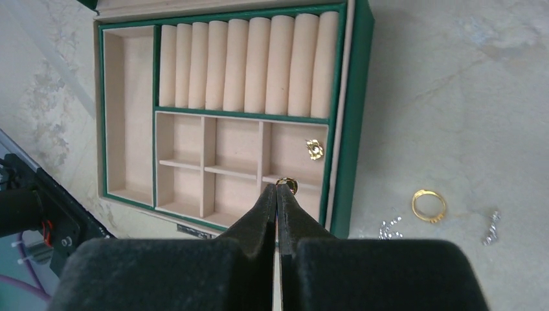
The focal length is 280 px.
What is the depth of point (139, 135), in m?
0.262
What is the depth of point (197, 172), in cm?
23.2
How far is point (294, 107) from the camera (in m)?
0.179
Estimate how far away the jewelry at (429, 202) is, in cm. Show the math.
Physical size ≈ 2.2 cm
Edge pixels: (424, 220), (433, 191)
Size in the image = sqrt((433 - 424)^2 + (220 - 191)^2) = 30 px
Depth = focal length * physical size / size in the image = 280 * 2.2 / 30 = 20.5 cm
